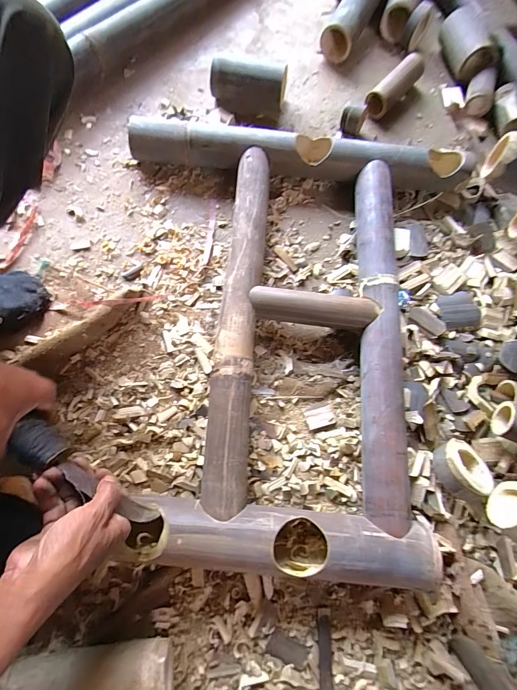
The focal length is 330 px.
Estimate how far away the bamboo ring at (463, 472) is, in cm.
47.3
